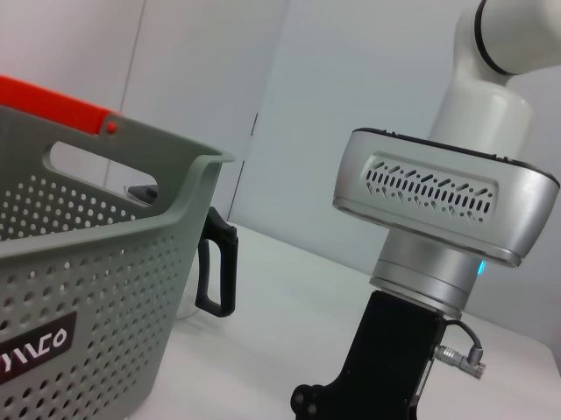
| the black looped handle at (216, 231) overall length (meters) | 0.100 |
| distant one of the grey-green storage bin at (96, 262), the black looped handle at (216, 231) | black looped handle |
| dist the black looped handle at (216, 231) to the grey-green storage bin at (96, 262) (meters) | 0.250 |
